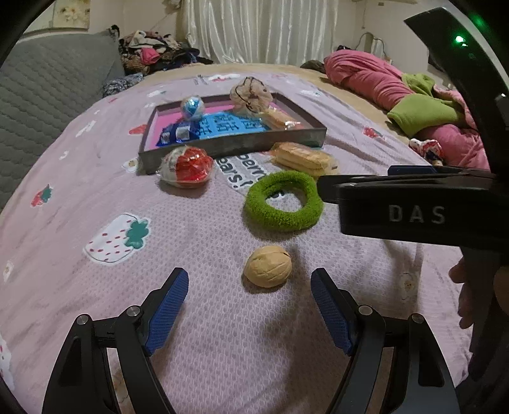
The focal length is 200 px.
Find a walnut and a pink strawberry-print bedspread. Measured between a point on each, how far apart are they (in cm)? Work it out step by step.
Walnut: at (268, 266), depth ≈ 13.4 cm
Pink strawberry-print bedspread: at (95, 197), depth ≈ 20.5 cm
Gap in the image plane ≈ 23.1 cm
Depth gap = 20.5 - 13.4 = 7.1 cm
Straight-line distance = sqrt(gap in the image plane^2 + depth gap^2) = sqrt(23.1^2 + 7.1^2) = 24.2 cm
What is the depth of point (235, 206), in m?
0.203
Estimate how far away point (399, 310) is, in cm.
12.2
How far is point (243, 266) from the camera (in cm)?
15.6
